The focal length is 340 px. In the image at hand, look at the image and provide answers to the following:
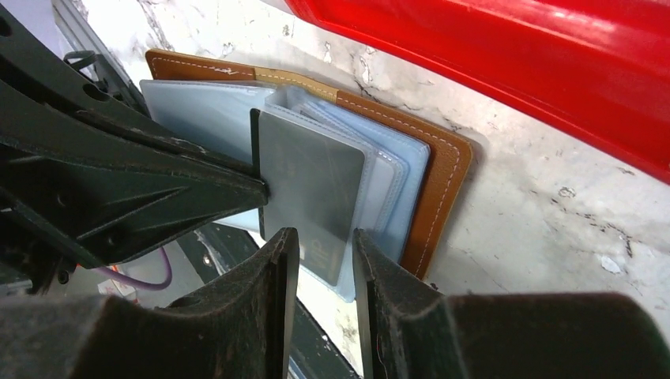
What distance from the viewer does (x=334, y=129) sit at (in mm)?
135

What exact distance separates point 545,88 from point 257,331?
77 millimetres

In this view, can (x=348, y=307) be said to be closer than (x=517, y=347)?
No

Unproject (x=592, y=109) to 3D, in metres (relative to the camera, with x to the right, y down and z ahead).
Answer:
(0.045, -0.015, 0.060)

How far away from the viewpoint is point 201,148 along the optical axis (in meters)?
0.154

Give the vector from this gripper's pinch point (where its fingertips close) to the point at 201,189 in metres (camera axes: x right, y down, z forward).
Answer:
(-0.056, -0.020, 0.004)

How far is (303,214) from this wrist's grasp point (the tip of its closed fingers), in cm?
2.1

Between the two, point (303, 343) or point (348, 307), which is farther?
point (303, 343)

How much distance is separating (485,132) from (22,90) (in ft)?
0.521

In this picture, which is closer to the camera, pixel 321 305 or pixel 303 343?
pixel 321 305

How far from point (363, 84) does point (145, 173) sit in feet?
0.315

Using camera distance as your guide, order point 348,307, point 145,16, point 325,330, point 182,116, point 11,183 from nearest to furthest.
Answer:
point 11,183, point 182,116, point 348,307, point 325,330, point 145,16

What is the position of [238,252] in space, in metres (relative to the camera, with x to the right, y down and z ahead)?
(-0.081, 0.050, 0.279)

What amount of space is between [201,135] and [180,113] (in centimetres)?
1.3

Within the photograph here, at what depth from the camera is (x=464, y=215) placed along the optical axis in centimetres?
12.5

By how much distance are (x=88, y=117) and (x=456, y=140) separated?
5.34 inches

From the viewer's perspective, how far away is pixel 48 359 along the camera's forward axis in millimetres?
30

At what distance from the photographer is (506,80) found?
7.0 cm

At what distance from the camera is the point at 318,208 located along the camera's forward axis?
6.17 inches

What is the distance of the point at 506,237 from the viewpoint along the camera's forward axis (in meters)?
0.116

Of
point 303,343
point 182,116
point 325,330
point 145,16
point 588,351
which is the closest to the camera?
point 588,351

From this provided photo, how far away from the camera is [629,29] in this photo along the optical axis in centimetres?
4.9

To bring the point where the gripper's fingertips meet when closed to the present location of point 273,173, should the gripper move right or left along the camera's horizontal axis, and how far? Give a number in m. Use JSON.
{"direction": "left", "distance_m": 0.024}

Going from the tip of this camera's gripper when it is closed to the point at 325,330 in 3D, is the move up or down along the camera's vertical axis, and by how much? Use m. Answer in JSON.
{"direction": "down", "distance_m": 0.069}

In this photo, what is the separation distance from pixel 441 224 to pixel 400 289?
0.053 m

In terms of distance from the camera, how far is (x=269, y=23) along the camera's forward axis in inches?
6.73

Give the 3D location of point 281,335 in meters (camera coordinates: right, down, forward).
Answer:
(-0.017, 0.045, 0.106)
